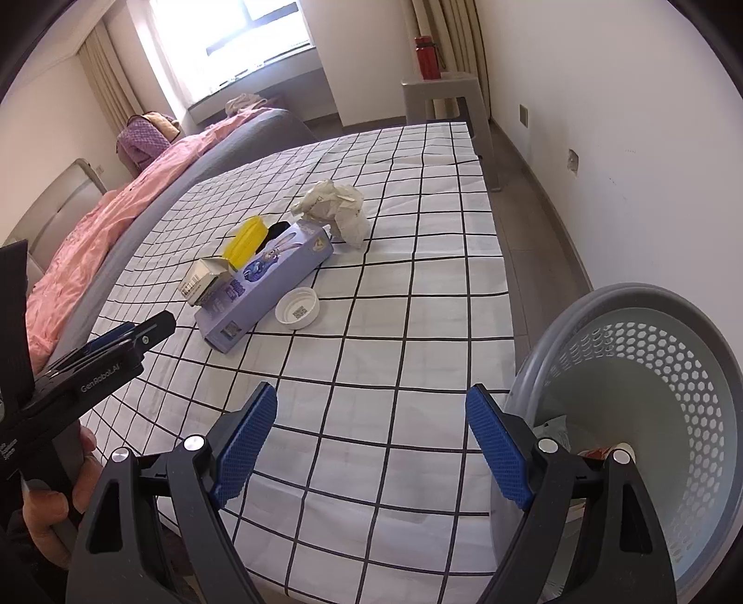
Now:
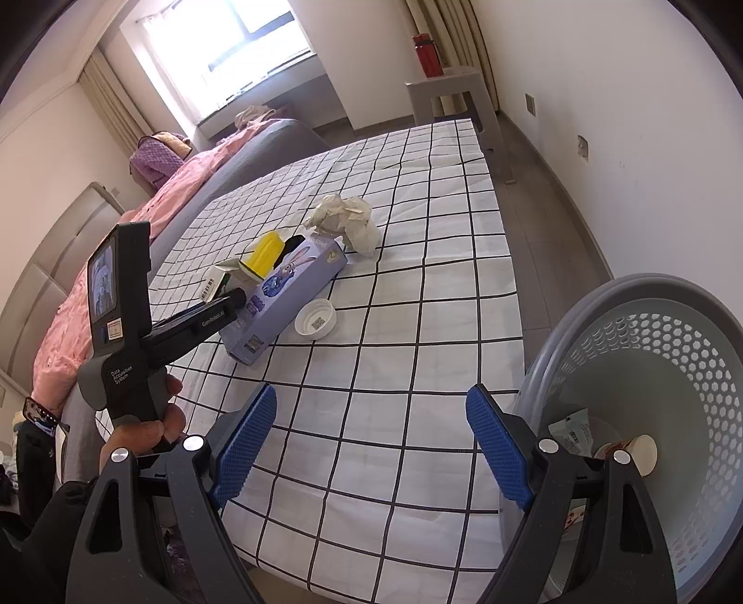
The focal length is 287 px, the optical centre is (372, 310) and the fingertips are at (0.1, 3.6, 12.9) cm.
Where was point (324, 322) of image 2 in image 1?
[306, 311]
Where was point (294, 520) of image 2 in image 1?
[270, 520]
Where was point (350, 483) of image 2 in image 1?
[330, 482]
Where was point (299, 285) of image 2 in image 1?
[283, 272]
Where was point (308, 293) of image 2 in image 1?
[291, 280]
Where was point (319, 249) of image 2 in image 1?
[305, 236]
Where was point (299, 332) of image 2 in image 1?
[279, 320]
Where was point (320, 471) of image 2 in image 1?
[298, 469]
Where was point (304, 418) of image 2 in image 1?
[282, 411]
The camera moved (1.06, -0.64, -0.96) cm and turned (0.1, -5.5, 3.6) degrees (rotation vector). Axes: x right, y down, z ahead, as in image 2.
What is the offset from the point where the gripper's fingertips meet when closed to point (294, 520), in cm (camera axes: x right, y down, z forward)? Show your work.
Match in image 1: (270, 520)
Lens distortion: too large to triangulate
Estimated depth ≈ 15.8 cm
Right of the camera ≈ -5.5 cm
Down from the camera ≈ 14.9 cm
From the fingertips = (right, down, depth) − fingertips = (-5.5, 14.9, 15.8) − (0.1, 3.6, 12.9) = (-5.6, 11.3, 2.9) cm
Between the fingers? no
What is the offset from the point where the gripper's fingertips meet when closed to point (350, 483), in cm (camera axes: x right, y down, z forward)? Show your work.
Match in image 1: (330, 482)
Lens distortion: noticeable, but triangulation still works here
Corrected for the turn = (330, 482) rotated by (-0.1, 5.5, -3.6) degrees = (369, 483)
Parallax in x = 369 − 350 = 19 px
Pixels from centre = 369 − 372 = -3 px
Depth = (focal length × move right − pixels from centre × move ahead) / parallax = (287 × 1.06 − (-3) × (-0.96)) / 19 = (304.22 − 2.88) / 19 = 301.34 / 19 = 15.9 cm
Right of the camera ≈ -1.4 cm
Down from the camera ≈ 11.1 cm
From the fingertips = (right, down, depth) − fingertips = (-1.4, 11.1, 15.9) − (0.1, 3.6, 12.9) = (-1.5, 7.5, 3.0) cm
Between the fingers? no
